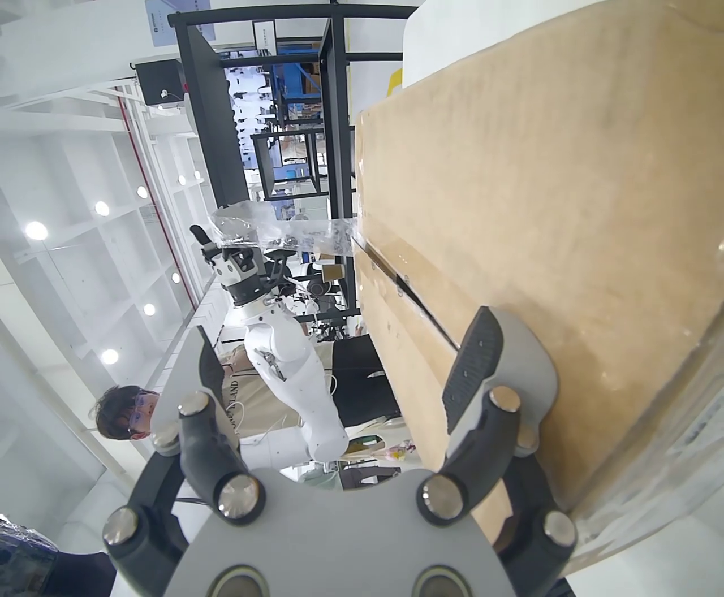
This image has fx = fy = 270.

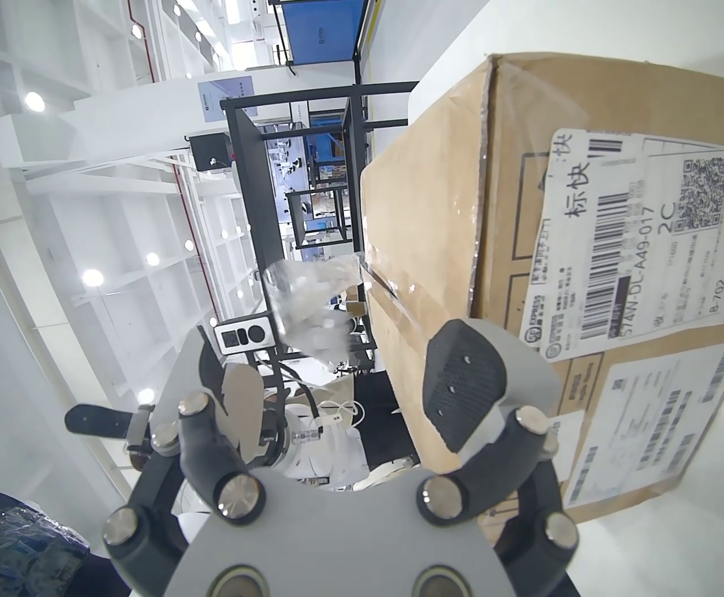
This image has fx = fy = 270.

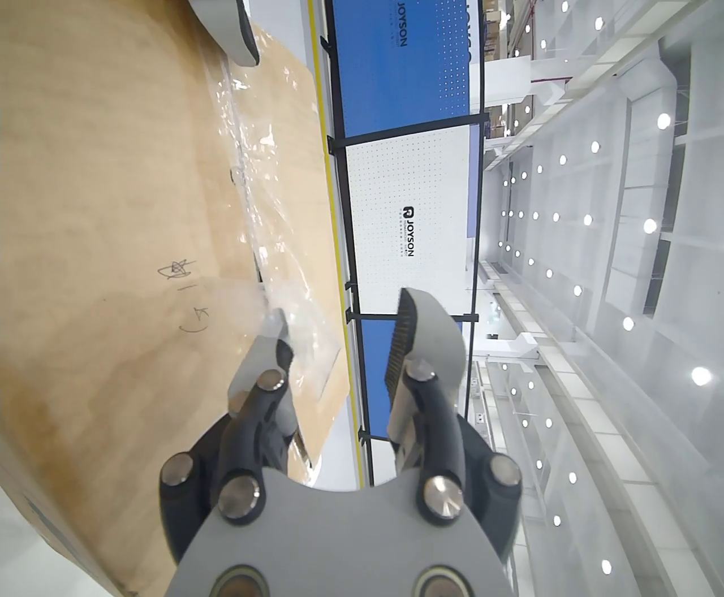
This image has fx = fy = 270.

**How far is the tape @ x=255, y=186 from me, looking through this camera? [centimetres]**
16.1

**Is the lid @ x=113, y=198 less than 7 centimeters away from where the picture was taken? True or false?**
False.

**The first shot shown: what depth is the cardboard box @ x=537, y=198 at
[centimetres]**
8.6

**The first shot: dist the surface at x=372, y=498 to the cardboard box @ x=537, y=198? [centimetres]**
9.9

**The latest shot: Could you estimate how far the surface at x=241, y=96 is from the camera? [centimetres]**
14.8

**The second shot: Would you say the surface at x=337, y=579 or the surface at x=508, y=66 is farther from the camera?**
surface at x=508, y=66

